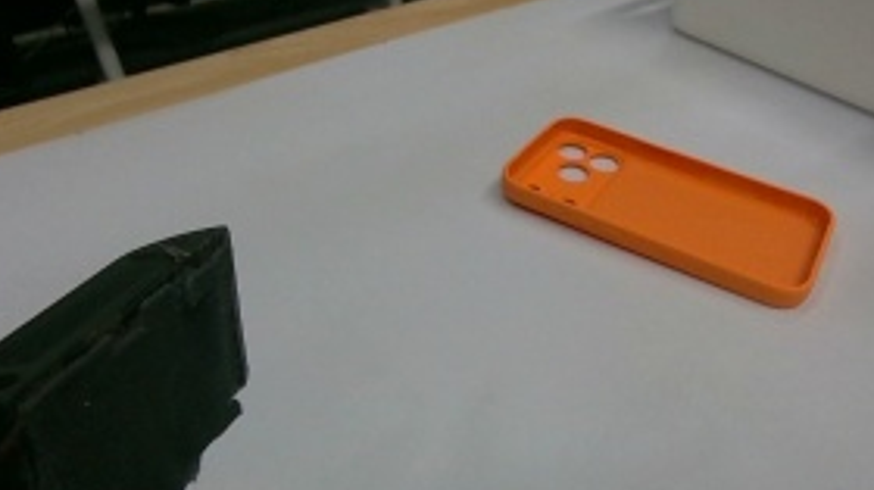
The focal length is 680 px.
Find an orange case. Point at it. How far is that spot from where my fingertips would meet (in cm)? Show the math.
Where the fingertips would meet: pixel (572, 244), depth: about 11.2 cm
Orange case: pixel (697, 216), depth: about 33.3 cm
Ahead = object depth - fingertip depth = 33.3 - 11.2 = 22.1 cm
Right of the fingertips: about 8.1 cm
Down from the fingertips: about -0.9 cm
Straight-line distance = sqrt(ahead^2 + right^2 + down^2) = sqrt(22.1^2 + 8.1^2 + (-0.9)^2) = 23.6 cm
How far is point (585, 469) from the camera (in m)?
0.227
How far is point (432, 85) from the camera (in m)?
0.431
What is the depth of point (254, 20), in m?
2.003
